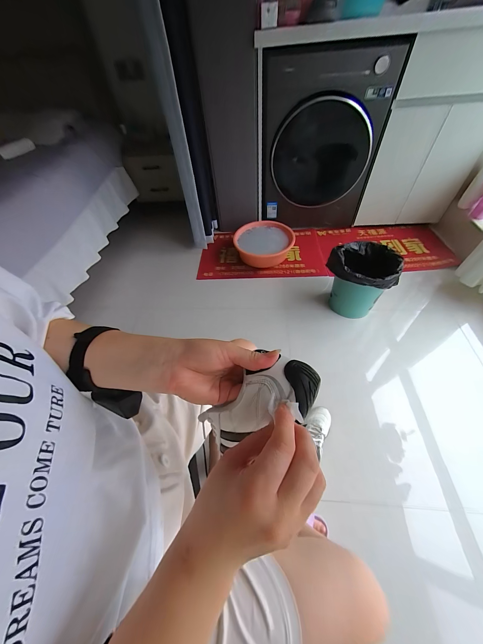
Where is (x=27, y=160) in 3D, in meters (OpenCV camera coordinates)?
(-1.208, -0.912, 1.306)

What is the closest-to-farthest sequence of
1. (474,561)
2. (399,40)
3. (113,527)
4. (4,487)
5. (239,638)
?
(4,487) < (113,527) < (239,638) < (399,40) < (474,561)

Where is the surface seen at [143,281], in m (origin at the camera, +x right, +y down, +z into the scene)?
(-0.622, -0.258, 1.462)

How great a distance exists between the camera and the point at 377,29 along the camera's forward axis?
100.1cm

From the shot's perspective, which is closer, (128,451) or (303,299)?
(128,451)

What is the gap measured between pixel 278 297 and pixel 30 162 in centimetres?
159.6

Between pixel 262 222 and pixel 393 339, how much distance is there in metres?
1.609

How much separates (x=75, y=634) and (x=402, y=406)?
259.6 centimetres

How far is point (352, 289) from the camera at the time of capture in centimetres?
109.1

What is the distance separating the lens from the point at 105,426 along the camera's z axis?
0.999ft

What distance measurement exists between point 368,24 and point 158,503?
1763mm

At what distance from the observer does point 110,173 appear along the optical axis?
58.92 inches

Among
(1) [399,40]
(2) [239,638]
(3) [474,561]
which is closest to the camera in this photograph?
(2) [239,638]

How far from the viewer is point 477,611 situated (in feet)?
4.948

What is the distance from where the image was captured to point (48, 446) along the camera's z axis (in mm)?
203

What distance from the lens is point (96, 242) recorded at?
1.431 m

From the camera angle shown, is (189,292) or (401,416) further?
(401,416)

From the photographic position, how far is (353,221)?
1.656 meters

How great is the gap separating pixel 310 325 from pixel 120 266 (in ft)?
3.996

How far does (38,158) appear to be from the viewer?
4.261 ft

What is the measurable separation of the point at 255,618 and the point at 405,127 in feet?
6.428

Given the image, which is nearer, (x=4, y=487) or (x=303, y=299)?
(x=4, y=487)

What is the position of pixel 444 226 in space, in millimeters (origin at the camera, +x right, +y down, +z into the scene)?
(1341, -630, 1526)
